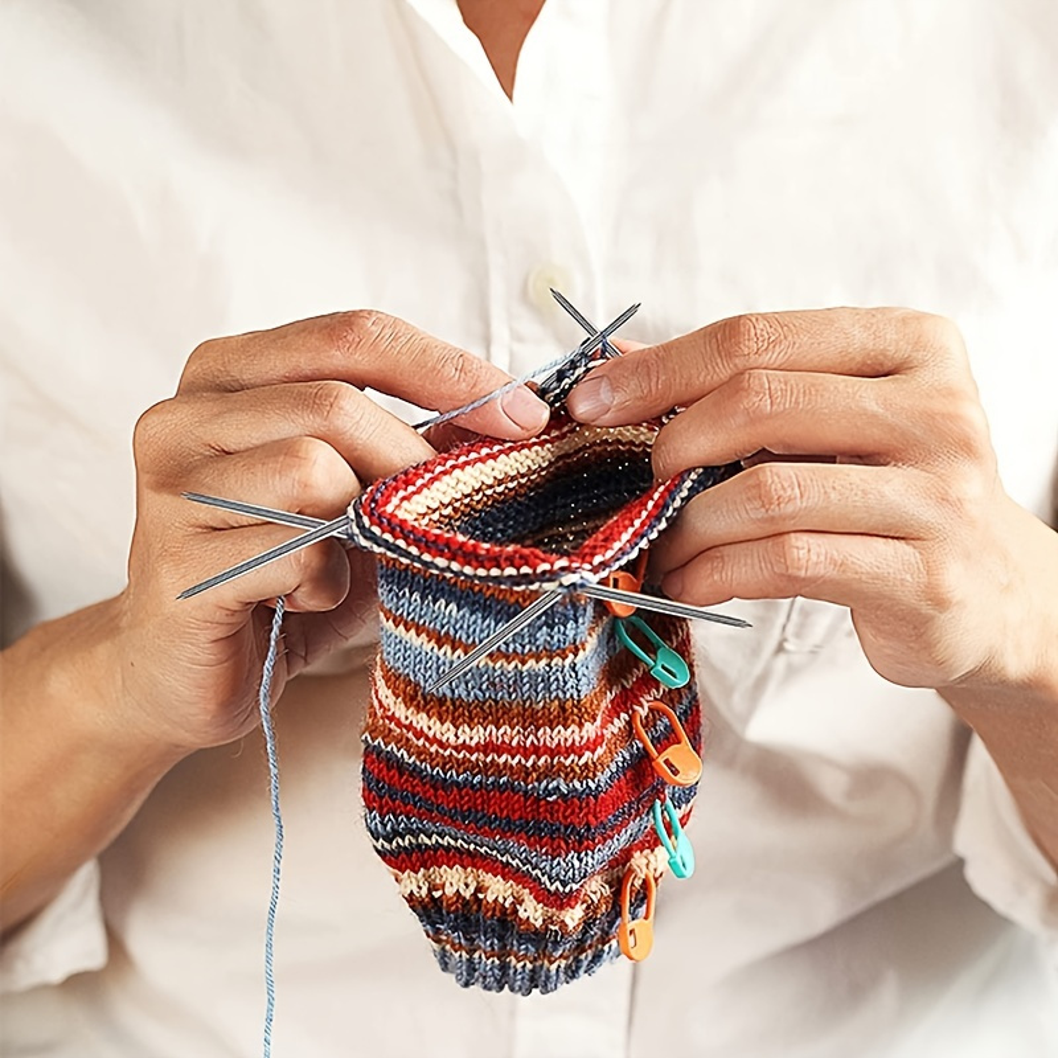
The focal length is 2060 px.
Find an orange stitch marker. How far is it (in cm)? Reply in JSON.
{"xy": [639, 926], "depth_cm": 54.6}
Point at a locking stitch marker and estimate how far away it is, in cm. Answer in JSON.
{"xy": [661, 655], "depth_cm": 52.0}
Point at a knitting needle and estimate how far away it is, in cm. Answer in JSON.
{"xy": [582, 587], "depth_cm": 47.4}
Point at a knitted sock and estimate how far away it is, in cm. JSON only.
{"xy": [529, 713], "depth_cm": 50.9}
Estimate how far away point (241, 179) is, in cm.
59.5
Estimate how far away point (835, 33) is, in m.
0.577
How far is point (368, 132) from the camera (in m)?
0.587
